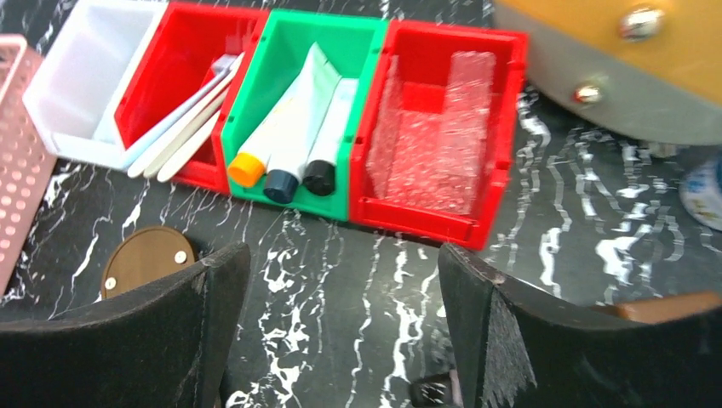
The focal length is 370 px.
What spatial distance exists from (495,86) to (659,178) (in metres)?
0.170

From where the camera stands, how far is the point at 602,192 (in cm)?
33.2

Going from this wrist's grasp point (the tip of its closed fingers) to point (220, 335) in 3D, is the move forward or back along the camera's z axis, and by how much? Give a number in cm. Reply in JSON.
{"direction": "back", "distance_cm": 3.4}

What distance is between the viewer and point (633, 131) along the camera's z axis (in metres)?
0.309

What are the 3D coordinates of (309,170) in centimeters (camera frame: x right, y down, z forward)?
(-4.4, -3.1, 31.0)

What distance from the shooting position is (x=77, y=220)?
41.9 centimetres

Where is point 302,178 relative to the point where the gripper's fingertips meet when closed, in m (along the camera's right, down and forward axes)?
(-0.043, -0.042, 0.168)

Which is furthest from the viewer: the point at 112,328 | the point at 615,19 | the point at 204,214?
the point at 204,214

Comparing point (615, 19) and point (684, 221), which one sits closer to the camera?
point (615, 19)

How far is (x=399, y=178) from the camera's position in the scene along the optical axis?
0.362 metres

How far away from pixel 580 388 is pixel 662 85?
0.958 ft

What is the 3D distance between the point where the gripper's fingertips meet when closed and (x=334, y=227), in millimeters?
217

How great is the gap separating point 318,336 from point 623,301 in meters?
0.262

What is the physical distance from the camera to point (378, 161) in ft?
1.054

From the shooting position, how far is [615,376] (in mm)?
52

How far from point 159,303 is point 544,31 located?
0.324 metres

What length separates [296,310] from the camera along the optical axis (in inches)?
13.60

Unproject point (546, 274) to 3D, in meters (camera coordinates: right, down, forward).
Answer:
(0.160, 0.058, 0.319)

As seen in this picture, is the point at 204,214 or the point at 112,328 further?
the point at 204,214

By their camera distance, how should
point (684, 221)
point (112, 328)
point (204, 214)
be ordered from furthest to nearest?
point (204, 214)
point (684, 221)
point (112, 328)

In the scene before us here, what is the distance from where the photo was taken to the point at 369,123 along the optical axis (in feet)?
0.994

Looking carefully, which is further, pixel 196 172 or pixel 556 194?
pixel 196 172

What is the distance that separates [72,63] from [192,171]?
0.216 m

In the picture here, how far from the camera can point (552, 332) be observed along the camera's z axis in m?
0.063

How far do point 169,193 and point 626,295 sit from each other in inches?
17.90

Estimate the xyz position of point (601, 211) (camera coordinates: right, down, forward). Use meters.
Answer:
(0.215, 0.003, 0.327)

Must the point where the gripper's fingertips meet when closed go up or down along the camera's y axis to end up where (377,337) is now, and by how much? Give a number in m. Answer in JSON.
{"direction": "down", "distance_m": 0.097}
